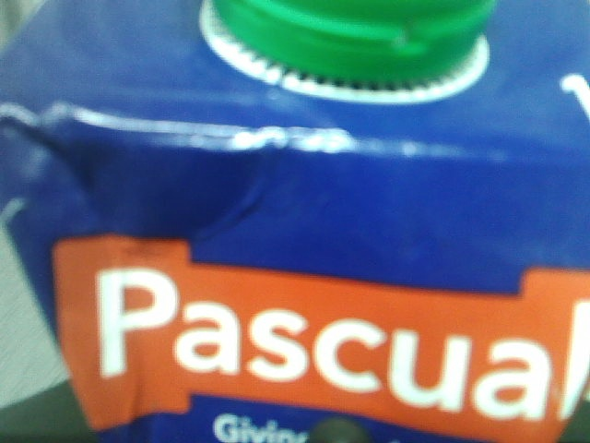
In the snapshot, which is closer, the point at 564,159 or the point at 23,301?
the point at 564,159

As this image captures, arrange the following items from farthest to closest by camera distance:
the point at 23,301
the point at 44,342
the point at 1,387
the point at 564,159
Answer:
1. the point at 23,301
2. the point at 44,342
3. the point at 1,387
4. the point at 564,159

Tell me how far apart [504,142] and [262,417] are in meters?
0.029

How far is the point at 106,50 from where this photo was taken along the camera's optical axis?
3.5 centimetres

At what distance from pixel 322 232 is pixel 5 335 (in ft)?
1.118

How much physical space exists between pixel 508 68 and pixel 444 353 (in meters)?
0.022

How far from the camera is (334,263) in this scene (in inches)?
1.28

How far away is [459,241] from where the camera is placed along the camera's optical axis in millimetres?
31

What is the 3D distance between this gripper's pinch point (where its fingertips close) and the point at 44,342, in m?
0.250

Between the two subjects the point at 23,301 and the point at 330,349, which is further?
the point at 23,301

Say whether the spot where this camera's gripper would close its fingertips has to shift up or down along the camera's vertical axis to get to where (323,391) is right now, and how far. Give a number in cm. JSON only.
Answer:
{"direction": "up", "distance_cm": 1.8}

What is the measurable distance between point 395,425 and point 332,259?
1.7cm

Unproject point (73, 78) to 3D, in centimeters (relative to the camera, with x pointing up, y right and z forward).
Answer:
(0.9, -1.6, 3.3)

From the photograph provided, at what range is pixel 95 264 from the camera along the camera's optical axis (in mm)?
34

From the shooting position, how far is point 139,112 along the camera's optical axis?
0.031m

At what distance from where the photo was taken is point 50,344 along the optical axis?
0.973 feet

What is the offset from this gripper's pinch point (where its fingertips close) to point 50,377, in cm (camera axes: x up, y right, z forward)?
(-7.3, -14.8, 16.1)

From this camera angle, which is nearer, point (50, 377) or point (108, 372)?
point (108, 372)

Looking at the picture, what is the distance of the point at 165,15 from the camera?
4.0 cm

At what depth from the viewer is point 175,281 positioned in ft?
0.112

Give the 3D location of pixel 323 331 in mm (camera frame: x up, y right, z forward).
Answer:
(-10, 2, 35)

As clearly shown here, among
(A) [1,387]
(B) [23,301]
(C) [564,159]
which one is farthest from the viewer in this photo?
(B) [23,301]

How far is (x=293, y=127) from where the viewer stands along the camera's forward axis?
30 millimetres

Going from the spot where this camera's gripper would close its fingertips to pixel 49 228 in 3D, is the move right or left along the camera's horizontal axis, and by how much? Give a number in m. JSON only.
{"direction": "left", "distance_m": 0.017}

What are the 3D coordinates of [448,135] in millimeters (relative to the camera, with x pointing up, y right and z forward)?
(5, 10, 31)
